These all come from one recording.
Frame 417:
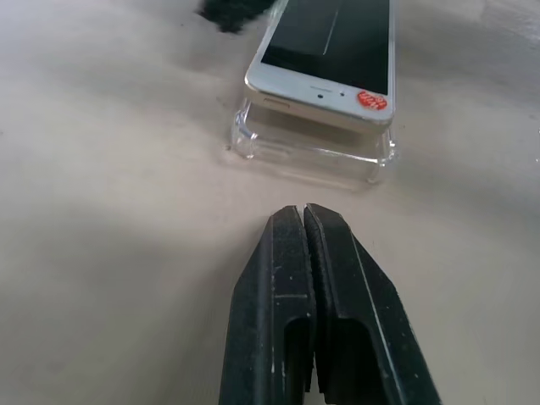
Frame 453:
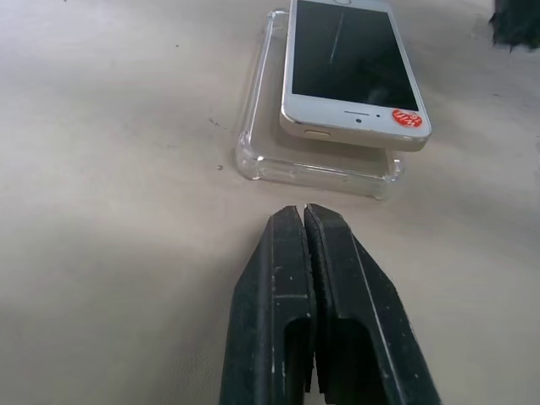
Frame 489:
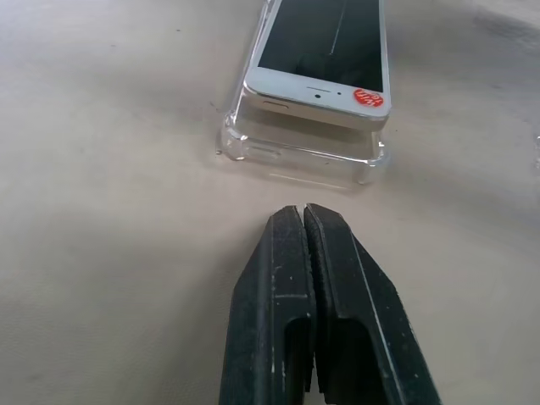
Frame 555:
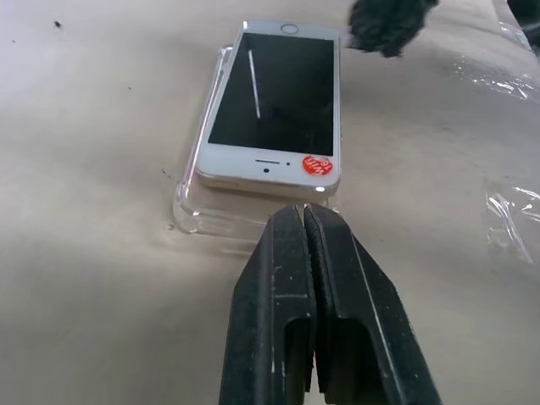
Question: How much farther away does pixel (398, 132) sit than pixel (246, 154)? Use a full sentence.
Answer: The additional distance from the camera to pixel (398, 132), beyond pixel (246, 154), is 1.2 inches.

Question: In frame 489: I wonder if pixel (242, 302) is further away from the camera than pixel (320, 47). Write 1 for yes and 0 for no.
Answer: 0

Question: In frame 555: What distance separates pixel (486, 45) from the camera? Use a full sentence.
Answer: The camera sees pixel (486, 45) at a depth of 9.1 inches.

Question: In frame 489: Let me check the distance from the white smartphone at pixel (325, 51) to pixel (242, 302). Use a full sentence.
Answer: Between the white smartphone at pixel (325, 51) and pixel (242, 302), the distance is 4.2 inches.

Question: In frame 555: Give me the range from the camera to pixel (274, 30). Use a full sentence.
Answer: From the lens, pixel (274, 30) is about 6.9 inches away.

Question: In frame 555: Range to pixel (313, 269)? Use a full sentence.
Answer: The z-distance from the camera to pixel (313, 269) is 2.6 inches.

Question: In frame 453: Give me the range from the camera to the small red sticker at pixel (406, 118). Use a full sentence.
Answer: The distance between the lens and the small red sticker at pixel (406, 118) is 4.5 inches.

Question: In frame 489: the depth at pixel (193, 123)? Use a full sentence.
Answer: The camera sees pixel (193, 123) at a depth of 4.8 inches.

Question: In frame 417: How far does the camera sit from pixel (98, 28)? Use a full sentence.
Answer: Measured from the camera, pixel (98, 28) is 5.6 inches away.

